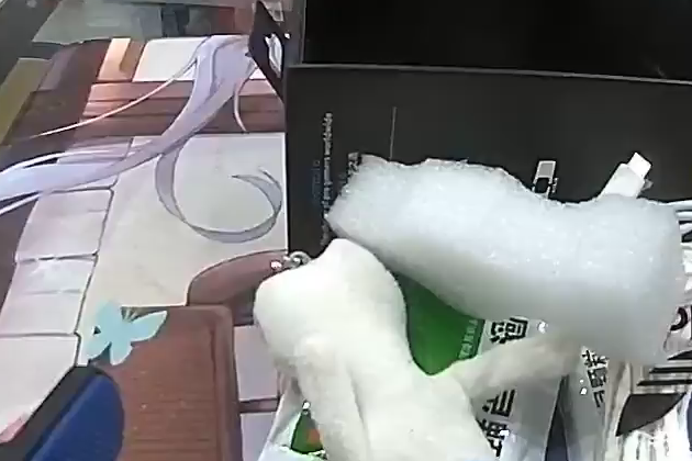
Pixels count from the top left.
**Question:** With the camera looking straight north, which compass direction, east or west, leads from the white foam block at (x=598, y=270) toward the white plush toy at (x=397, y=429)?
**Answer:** West

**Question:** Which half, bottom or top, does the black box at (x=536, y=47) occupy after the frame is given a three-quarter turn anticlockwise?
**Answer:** Bottom

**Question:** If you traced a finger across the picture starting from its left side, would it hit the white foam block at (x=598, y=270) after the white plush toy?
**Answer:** Yes

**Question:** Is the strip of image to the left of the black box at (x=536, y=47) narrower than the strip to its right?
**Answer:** No

